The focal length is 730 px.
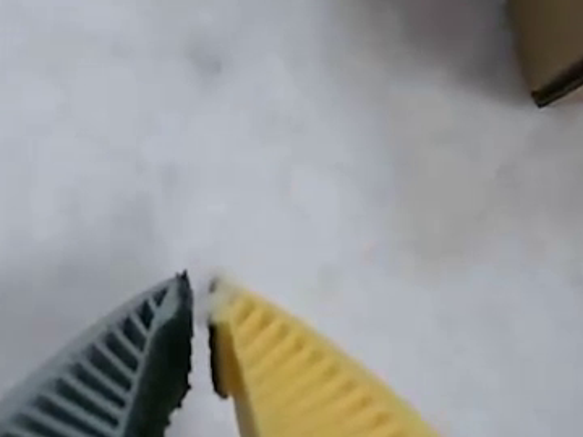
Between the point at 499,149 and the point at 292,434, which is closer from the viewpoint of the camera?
the point at 292,434

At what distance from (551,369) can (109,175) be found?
0.295 feet

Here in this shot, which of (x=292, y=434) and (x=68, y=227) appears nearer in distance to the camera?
(x=292, y=434)

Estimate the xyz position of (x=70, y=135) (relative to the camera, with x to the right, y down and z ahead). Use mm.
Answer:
(-44, -16, 141)

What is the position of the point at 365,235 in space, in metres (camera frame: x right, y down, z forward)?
(0.014, 0.003, 0.141)

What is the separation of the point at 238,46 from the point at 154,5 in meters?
0.019

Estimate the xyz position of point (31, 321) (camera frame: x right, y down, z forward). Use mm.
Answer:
(-49, 19, 137)

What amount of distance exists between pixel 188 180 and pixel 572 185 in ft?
0.240

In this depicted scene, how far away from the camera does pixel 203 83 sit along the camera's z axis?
143 millimetres

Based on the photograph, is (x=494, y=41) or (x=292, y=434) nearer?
(x=292, y=434)

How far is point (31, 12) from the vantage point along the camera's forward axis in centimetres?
14.3

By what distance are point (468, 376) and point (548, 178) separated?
4.0cm

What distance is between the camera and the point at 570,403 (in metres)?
0.139

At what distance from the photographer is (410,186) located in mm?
142

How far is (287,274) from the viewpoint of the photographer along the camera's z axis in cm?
13.9

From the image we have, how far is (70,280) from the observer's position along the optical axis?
13.8cm

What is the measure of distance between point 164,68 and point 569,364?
94 millimetres

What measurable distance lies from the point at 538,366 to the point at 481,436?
0.016 m

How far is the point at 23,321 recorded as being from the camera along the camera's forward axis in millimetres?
137

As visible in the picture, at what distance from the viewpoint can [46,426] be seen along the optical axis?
91 mm

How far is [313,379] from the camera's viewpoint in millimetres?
105
